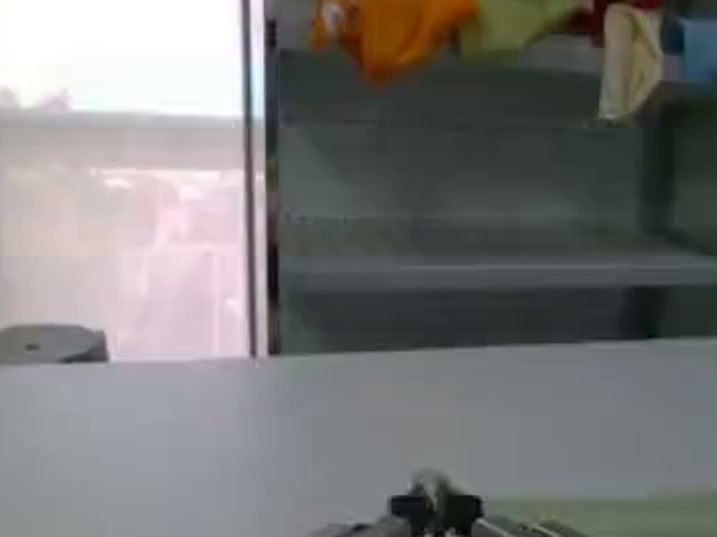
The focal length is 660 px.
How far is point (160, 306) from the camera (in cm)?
157.0
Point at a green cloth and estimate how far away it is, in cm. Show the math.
Position in the image: (514, 20)
Endpoints: (464, 25), (560, 25)
Apparent span = 560 - 464 = 96 px
Actual span ≈ 14.4 cm
Depth = focal length · actual span / apparent span = 660 · 14.4 / 96 = 99.0 cm
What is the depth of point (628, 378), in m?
0.522
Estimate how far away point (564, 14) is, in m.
0.975
